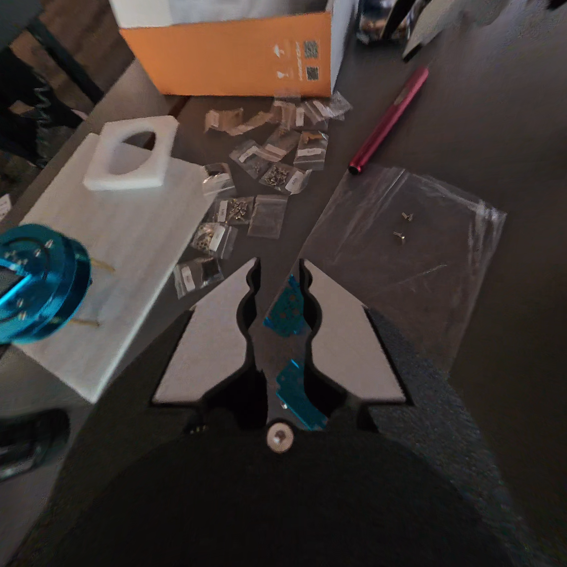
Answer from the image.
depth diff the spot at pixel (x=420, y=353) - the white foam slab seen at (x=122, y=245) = -9.4cm
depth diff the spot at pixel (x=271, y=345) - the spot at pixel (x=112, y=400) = 18.5cm
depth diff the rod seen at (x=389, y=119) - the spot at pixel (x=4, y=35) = -40.8cm
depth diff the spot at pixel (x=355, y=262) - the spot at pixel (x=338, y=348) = 17.9cm
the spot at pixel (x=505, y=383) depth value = 20.3cm
